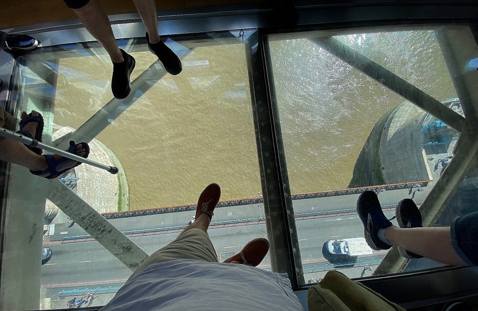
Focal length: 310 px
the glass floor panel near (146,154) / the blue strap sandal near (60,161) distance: 0.38 m
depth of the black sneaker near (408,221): 1.34 m
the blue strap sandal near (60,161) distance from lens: 1.31 m
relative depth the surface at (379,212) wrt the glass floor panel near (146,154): -0.23 m
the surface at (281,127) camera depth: 1.48 m
